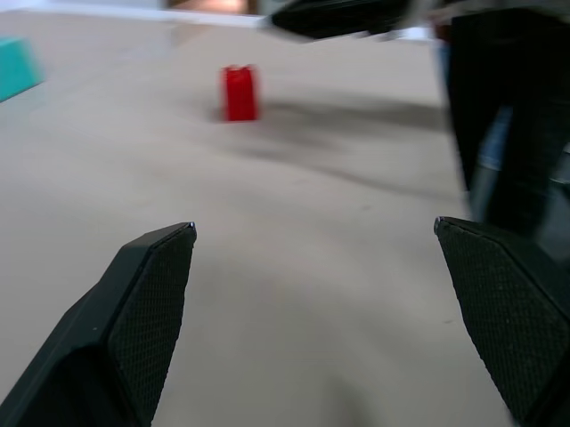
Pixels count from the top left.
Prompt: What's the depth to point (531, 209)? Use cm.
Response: 84.9 centimeters

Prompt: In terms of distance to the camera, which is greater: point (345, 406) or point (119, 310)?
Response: point (345, 406)

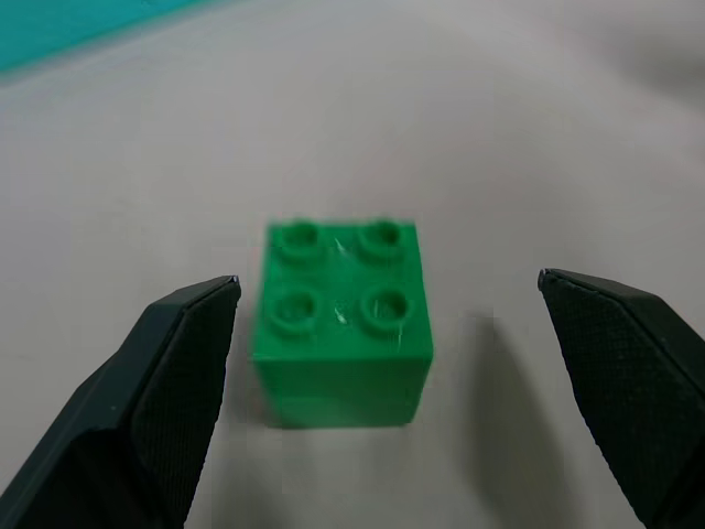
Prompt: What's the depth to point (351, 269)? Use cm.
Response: 8.8 centimeters

